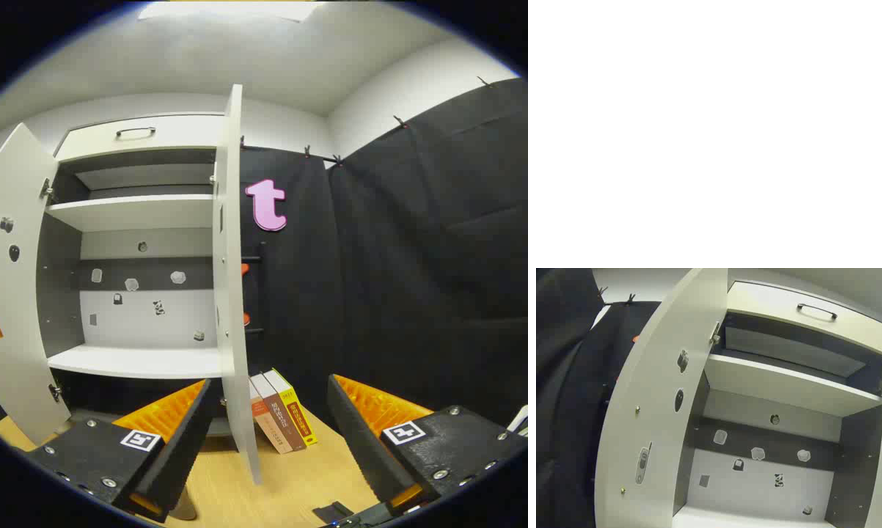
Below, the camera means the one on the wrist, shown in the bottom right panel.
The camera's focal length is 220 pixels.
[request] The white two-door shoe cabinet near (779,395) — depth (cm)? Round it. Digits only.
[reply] 66
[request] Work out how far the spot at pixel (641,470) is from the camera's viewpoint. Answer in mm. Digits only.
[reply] 255
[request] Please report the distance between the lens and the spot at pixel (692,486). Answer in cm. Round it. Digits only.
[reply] 70
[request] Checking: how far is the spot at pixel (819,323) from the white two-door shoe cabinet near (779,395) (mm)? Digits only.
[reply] 286
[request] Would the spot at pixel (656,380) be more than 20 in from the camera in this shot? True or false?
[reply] False.
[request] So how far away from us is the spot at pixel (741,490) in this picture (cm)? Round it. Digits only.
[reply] 67
